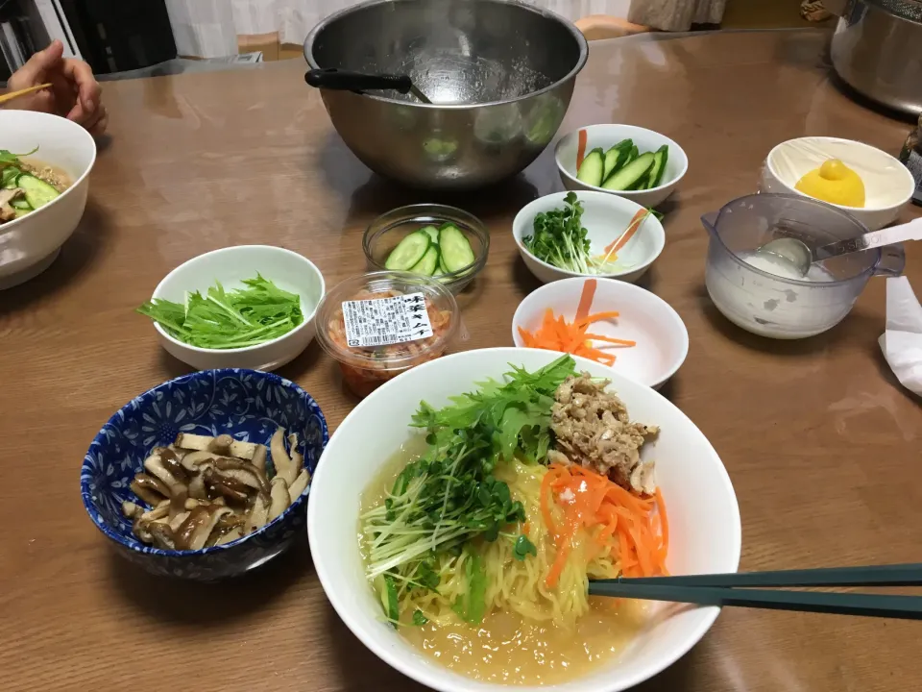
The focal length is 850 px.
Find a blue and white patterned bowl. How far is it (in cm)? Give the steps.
Location: (199, 416)
Edges: (95, 522), (310, 397)
Size in the image = √((310 - 95)² + (522 - 397)²) = 249 px
Real size ≈ 14.3 cm
Depth = focal length × real size / size in the image = 850 × 14.3 / 249 = 48.8 cm
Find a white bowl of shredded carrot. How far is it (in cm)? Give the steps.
Location: (604, 326)
Edges: (520, 307), (687, 347)
Size in the image = √((687 - 520)² + (347 - 307)²) = 172 px
Real size ≈ 11.9 cm
Depth = focal length × real size / size in the image = 850 × 11.9 / 172 = 58.8 cm
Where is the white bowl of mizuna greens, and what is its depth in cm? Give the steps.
Location: (238, 307)
Edges: (136, 310), (323, 295)
Size in the image = √((323 - 136)² + (310 - 295)²) = 188 px
Real size ≈ 12.6 cm
Depth = focal length × real size / size in the image = 850 × 12.6 / 188 = 57.0 cm
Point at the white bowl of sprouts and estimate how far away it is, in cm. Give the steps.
Location: (587, 237)
Edges: (512, 234), (664, 239)
Size in the image = √((664 - 512)² + (239 - 234)²) = 152 px
Real size ≈ 11.6 cm
Depth = focal length × real size / size in the image = 850 × 11.6 / 152 = 64.9 cm
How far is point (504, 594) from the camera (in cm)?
42.7
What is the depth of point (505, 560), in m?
0.433
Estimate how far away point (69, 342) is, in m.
0.584
